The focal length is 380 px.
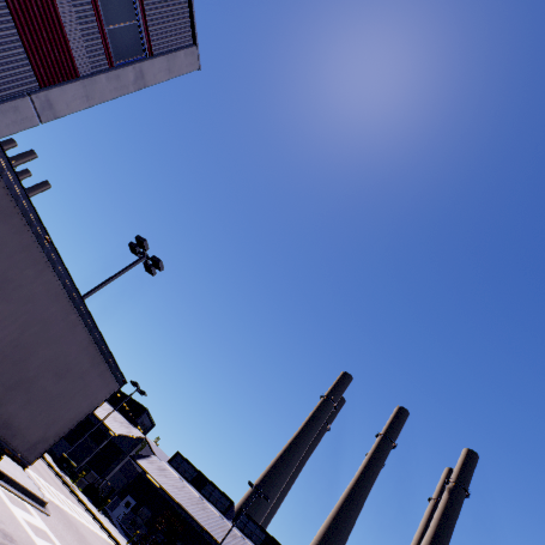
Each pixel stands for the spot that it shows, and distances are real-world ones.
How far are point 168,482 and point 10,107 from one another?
4471 centimetres

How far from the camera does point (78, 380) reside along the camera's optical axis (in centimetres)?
901

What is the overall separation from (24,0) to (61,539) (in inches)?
703

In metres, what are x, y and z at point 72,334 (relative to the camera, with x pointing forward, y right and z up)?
(8.34, -4.34, -1.37)

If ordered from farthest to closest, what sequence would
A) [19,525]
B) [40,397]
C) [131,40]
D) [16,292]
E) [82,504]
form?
[82,504] > [131,40] > [19,525] > [40,397] > [16,292]

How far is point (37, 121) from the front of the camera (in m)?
13.2

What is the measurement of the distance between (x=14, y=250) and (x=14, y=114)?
27.8 ft

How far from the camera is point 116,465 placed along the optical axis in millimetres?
44257

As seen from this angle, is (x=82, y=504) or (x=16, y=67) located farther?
(x=82, y=504)

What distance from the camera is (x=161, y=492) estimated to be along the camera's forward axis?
157 ft

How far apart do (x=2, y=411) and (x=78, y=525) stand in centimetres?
1676

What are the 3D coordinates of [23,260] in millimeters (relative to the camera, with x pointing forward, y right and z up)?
(6839, -4400, 195)

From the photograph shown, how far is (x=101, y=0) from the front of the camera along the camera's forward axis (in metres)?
13.5

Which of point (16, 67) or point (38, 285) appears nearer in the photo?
point (38, 285)

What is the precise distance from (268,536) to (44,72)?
5266 cm

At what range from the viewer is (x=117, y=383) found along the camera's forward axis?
10173mm

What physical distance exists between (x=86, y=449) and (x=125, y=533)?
411 inches

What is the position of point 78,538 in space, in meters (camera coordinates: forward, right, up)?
(16.82, -8.61, -11.83)

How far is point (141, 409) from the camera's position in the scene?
1963 inches

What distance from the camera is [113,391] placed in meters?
10.1

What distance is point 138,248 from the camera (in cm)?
2026

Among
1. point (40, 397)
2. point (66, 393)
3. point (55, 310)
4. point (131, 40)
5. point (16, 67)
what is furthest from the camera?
point (131, 40)

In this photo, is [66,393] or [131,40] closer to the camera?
[66,393]
